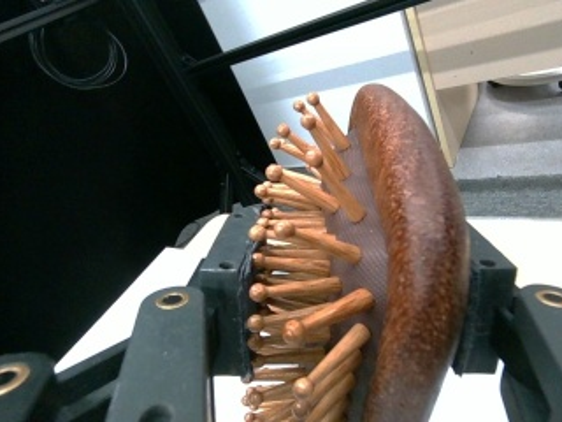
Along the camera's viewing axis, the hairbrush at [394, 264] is 0.06 meters out.
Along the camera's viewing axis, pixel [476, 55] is 1.13 meters out.
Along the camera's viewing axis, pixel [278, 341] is 0.08 meters out.
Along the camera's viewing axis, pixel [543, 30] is 1.00 meters out.
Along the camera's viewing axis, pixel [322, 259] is 0.09 meters out.
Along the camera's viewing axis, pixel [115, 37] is 1.32 meters out.
